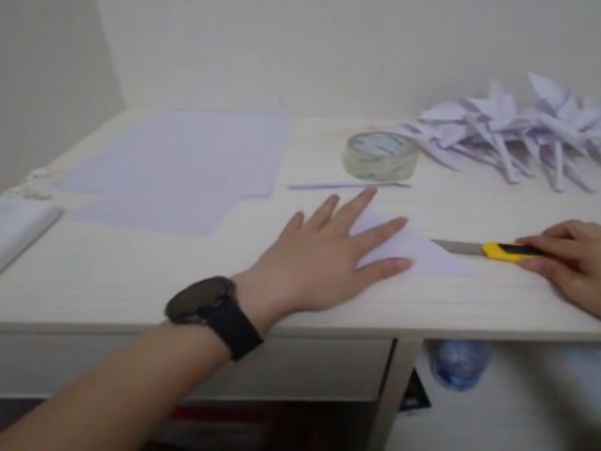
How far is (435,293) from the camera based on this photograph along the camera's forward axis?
38.2cm

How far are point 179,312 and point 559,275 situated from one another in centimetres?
29.6

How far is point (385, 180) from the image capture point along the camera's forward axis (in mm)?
525

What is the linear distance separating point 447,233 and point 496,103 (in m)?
0.295

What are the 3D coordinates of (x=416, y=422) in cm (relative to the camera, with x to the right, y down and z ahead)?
(14.7, 31.4, 61.1)

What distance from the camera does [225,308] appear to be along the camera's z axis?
30.5cm

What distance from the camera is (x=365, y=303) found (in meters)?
0.377

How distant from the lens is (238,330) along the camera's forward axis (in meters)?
0.310

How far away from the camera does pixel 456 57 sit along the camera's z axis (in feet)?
1.985

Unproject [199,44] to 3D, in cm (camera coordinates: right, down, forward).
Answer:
(-15.0, -35.5, 62.9)

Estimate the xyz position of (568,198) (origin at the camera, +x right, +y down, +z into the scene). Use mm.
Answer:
(313, -40, 496)

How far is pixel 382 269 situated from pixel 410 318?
54 millimetres

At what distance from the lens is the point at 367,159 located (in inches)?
20.41

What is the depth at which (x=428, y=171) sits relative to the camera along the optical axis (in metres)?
0.542

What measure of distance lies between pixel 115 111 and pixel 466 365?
69.3 centimetres

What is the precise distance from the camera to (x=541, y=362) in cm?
65.0
